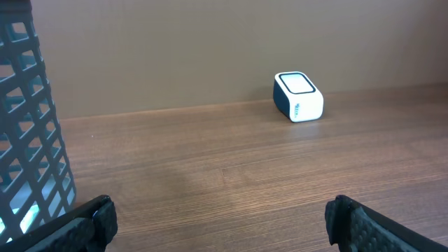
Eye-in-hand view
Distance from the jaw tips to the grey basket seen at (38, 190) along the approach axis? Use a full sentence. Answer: Measured along the approach axis, the fingertips are short of the grey basket seen at (38, 190) by 89 millimetres.
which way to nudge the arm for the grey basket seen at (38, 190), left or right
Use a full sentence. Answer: Aligning the TCP with the grey basket seen at (38, 190) requires a shift to the left.
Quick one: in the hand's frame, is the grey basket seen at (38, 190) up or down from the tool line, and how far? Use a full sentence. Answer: For the arm to point straight at the grey basket seen at (38, 190), its up/down shift in the end effector's frame is 72 millimetres down.
